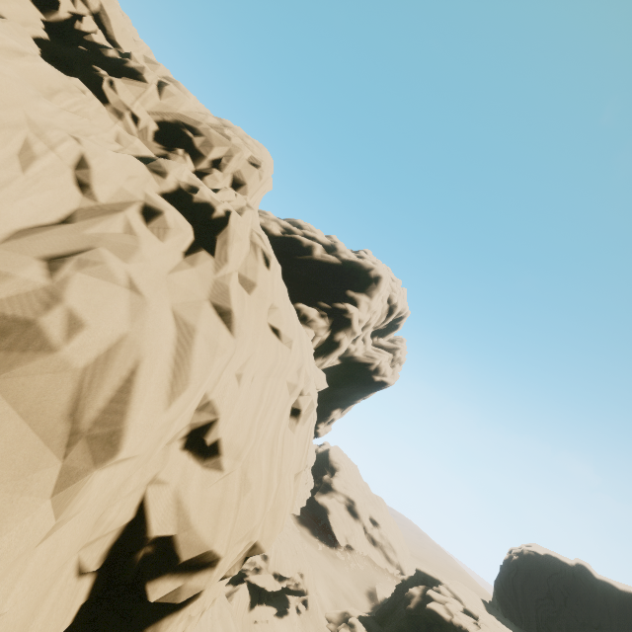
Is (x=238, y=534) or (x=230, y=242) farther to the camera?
(x=230, y=242)

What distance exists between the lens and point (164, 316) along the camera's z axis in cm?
783

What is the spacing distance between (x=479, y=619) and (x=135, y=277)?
50.8m

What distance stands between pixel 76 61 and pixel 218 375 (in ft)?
64.9

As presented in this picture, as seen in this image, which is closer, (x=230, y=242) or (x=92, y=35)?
(x=230, y=242)

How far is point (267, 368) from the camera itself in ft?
36.3

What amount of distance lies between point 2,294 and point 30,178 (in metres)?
3.95

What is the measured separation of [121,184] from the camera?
10016 mm

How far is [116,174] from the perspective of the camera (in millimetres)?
10148

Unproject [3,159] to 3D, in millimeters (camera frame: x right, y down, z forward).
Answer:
(-7468, -3740, 7551)

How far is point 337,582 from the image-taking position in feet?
228

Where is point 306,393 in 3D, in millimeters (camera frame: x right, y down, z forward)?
(-432, 3570, 14555)

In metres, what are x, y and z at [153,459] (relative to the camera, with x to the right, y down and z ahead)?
(-3.88, 3.43, 7.54)

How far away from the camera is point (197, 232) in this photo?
1146 cm

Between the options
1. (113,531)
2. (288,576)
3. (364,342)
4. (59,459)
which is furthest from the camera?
(288,576)

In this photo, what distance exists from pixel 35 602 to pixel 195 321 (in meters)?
5.99

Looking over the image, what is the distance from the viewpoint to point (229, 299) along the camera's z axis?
9727 mm

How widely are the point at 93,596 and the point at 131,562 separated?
90 centimetres

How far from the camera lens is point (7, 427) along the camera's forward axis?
4.98 metres

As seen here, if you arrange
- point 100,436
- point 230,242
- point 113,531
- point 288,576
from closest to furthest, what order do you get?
point 100,436 < point 113,531 < point 230,242 < point 288,576

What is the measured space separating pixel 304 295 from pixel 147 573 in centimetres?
2358

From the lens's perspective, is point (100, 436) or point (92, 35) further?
point (92, 35)

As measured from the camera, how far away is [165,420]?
642 cm
